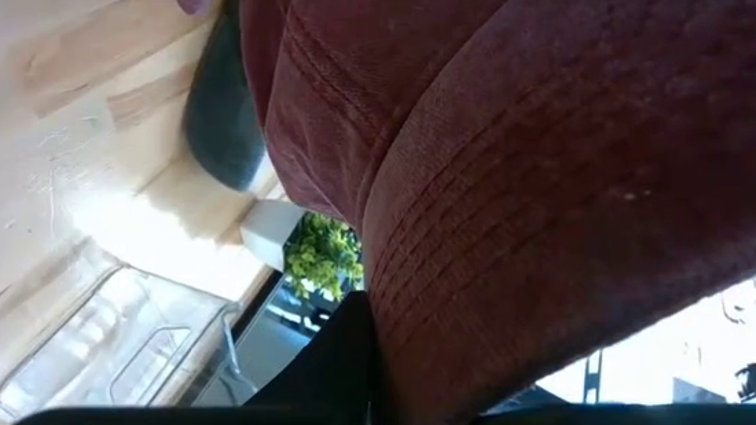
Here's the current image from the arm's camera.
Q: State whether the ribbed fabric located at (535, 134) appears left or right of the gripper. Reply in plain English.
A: In this image, the ribbed fabric located at (535, 134) sits on the gripper's right.
